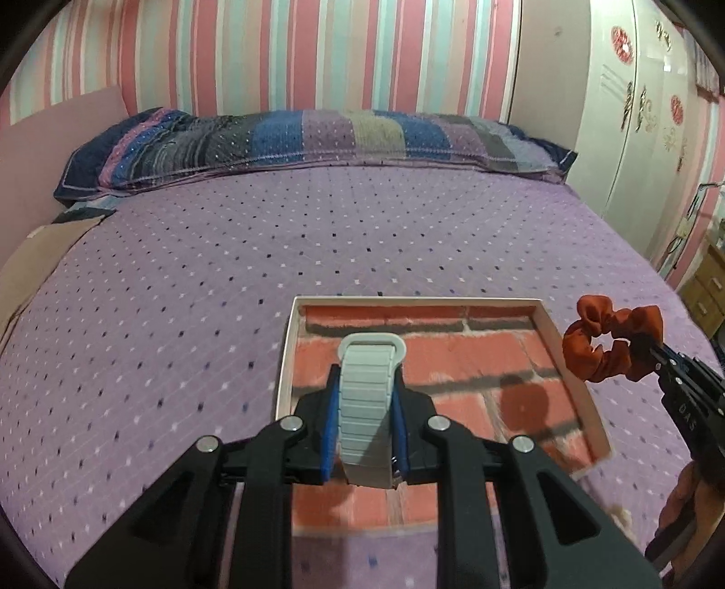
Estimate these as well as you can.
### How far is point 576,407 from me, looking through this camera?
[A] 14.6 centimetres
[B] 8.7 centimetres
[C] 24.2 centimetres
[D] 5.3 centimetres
[C] 24.2 centimetres

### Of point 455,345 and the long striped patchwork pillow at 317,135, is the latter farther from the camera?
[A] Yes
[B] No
[A] Yes

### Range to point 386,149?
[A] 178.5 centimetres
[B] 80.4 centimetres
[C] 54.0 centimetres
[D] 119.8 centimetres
[B] 80.4 centimetres

